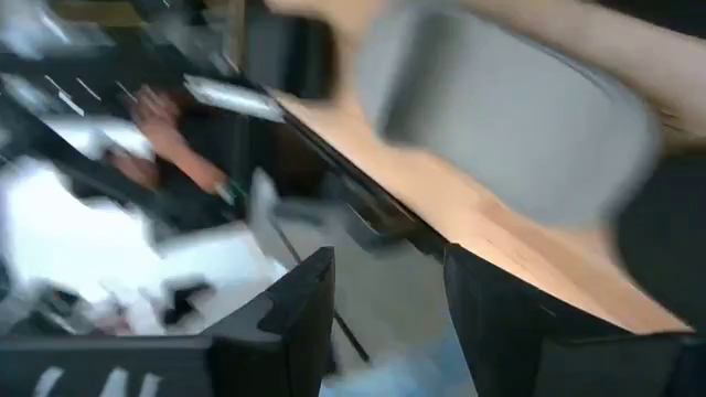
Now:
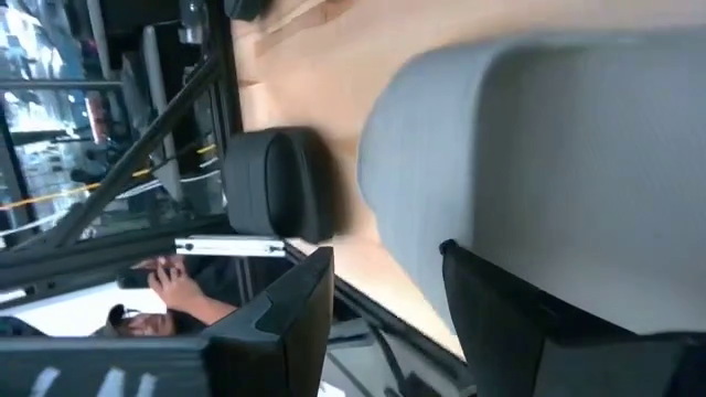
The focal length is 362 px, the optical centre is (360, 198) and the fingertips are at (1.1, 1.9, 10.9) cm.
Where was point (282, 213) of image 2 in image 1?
[289, 75]
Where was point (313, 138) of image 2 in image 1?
[324, 27]
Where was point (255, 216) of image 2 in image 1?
[266, 73]
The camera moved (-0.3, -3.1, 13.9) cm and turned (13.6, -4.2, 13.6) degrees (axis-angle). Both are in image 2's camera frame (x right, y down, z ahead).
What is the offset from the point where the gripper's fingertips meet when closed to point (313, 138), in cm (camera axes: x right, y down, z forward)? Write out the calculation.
Same point in image 1: (324, 27)
Lens distortion: small, but there's too little parallax to triangulate reliably
Depth by eye ~ 30.7 cm
Right of the camera = (x - centre x) * depth / focal length = (313 - 360) * 30.7 / 362 = -4.0 cm
Down from the camera = (y - centre y) * depth / focal length = (138 - 198) * 30.7 / 362 = -5.1 cm
From the fingertips = (right, down, depth) - fingertips = (-4.0, -5.1, 30.7) - (1.1, 1.9, 10.9) = (-5.1, -7.0, 19.8) cm
Between the fingers? no
